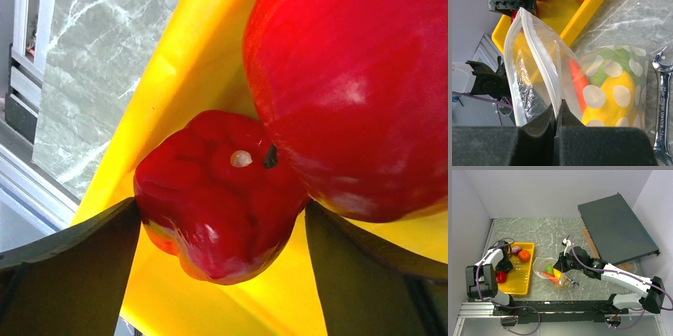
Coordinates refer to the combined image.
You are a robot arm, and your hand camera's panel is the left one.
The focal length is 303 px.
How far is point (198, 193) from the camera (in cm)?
10.6
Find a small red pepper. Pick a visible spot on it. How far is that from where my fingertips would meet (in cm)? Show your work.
Where the fingertips would meet: at (224, 205), depth ≈ 14.9 cm
Small red pepper: at (220, 203), depth ≈ 10.4 cm
Ahead = object depth − fingertip depth = 10.4 − 14.9 = -4.5 cm
Right of the fingertips ≈ 0.1 cm
Down from the fingertips ≈ -0.6 cm
Straight-line distance = √(ahead² + right² + down²) = √((-4.5)² + 0.1² + (-0.6)²) = 4.5 cm
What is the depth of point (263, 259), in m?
0.107
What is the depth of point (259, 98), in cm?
7.3
